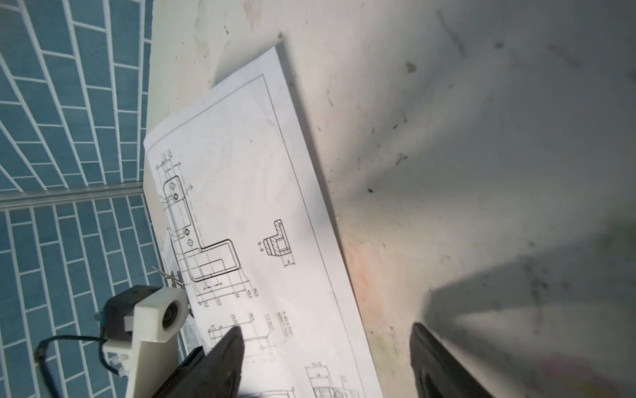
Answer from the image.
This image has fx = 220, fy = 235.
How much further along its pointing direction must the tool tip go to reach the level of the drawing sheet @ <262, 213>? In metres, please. About 0.059 metres
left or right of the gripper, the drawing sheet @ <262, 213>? Left
